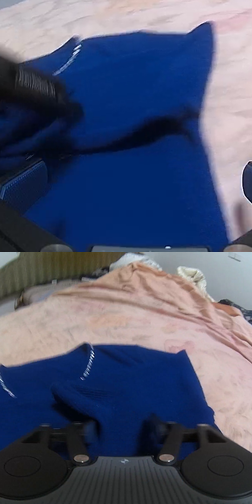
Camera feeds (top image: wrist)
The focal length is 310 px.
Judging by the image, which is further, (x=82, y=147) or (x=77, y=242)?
(x=82, y=147)

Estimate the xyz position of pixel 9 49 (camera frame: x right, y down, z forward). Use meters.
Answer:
(-0.197, -0.123, 0.486)

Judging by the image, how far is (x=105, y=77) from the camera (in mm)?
304

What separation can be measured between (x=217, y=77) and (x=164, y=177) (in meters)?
0.114

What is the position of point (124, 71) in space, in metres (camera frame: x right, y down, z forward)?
(-0.002, -0.053, 0.303)

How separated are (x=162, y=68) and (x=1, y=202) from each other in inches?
9.03

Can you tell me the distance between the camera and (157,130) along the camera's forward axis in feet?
0.742

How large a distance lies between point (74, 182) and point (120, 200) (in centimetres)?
4.1

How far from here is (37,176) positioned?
116 mm

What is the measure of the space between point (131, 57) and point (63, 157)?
0.136m

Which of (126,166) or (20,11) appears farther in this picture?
(20,11)

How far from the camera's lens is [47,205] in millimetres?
209

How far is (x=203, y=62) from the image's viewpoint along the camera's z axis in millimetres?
273

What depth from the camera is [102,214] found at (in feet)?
0.629

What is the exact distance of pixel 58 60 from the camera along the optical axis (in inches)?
15.03

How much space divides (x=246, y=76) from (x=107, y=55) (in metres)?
0.158

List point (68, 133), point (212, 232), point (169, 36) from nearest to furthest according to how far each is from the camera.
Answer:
point (212, 232)
point (68, 133)
point (169, 36)

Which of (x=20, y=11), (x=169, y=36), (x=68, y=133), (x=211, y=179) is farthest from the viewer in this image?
(x=20, y=11)

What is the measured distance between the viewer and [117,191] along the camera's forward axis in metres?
0.201

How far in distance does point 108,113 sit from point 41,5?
496 millimetres

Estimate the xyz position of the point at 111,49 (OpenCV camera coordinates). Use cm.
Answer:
(-1.7, -8.8, 35.2)

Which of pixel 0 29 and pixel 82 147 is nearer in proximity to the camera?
pixel 82 147

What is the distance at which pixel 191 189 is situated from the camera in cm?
18.5
